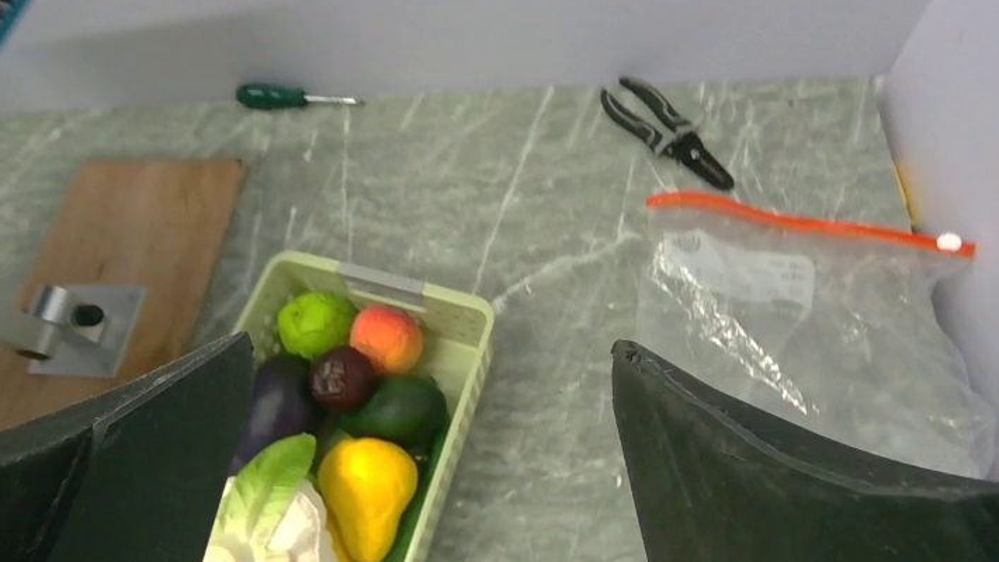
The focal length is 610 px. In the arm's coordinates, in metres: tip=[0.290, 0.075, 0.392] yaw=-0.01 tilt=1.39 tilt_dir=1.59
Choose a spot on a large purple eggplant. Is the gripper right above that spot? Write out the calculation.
Large purple eggplant: pixel (288, 415)
Going straight down, the gripper lands at: (535, 532)
Gap right in the image ≈ -0.186 m
Gap up in the image ≈ 0.083 m
Image right, in the arm's axes = (cos(yaw), sin(yaw)) = (cos(-0.01), sin(-0.01)) = (1.000, -0.010)
Image up, in the arm's axes = (-sin(yaw), cos(yaw)) = (0.010, 1.000)
Move = gap right · image right + gap up · image up = -0.186 · (1.000, -0.010) + 0.083 · (0.010, 1.000) = (-0.185, 0.085) m
Target = tip + move = (0.290, 0.075) + (-0.185, 0.085) = (0.105, 0.160) m
Distance to move = √((-0.185)² + 0.085²) = 0.204 m
Lined up (within 0.02 m)? 0.204 ≥ 0.02, so no
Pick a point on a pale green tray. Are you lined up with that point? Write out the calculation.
Pale green tray: pixel (454, 314)
Going straight down, the gripper lands at: (535, 532)
Gap right in the image ≈ -0.052 m
Gap up in the image ≈ 0.162 m
Image right, in the arm's axes = (cos(yaw), sin(yaw)) = (cos(-0.01), sin(-0.01)) = (1.000, -0.010)
Image up, in the arm's axes = (-sin(yaw), cos(yaw)) = (0.010, 1.000)
Move = gap right · image right + gap up · image up = -0.052 · (1.000, -0.010) + 0.162 · (0.010, 1.000) = (-0.050, 0.163) m
Target = tip + move = (0.290, 0.075) + (-0.050, 0.163) = (0.240, 0.238) m
Distance to move = √((-0.050)² + 0.163²) = 0.170 m
Lined up (within 0.02 m)? 0.170 ≥ 0.02, so no
